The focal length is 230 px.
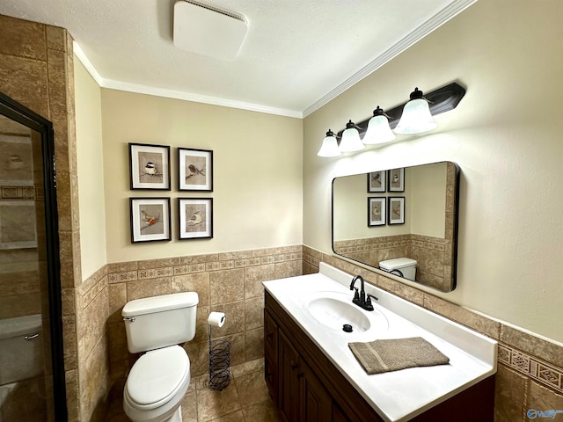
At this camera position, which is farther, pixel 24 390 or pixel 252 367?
pixel 252 367

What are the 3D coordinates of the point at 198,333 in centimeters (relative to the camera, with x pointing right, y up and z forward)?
(-70, -104, 194)

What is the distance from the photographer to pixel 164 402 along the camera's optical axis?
1.28m

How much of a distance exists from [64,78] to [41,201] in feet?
2.13

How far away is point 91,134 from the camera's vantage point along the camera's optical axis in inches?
58.2

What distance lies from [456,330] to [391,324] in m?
0.28

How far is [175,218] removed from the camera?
185cm

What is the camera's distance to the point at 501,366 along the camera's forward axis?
884 millimetres

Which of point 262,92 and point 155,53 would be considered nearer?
point 155,53

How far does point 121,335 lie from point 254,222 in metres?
1.33

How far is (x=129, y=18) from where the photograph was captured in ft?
3.66

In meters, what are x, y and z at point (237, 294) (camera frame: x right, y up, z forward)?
(-0.39, -0.75, 2.06)

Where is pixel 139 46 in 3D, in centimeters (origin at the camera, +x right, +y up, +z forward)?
(-81, 94, 131)

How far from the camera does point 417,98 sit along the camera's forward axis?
1.04 meters

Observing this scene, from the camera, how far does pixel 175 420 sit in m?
1.47

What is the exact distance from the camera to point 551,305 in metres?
0.78

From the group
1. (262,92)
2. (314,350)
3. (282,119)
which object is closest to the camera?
(314,350)

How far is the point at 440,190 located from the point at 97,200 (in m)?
2.06

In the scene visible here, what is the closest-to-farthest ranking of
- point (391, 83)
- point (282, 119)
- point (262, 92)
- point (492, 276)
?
point (492, 276) → point (391, 83) → point (262, 92) → point (282, 119)

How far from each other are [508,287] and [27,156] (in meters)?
2.22

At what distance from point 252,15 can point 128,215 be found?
1.53 metres

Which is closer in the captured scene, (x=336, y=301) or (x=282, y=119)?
(x=336, y=301)

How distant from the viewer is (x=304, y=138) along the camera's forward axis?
2.26m
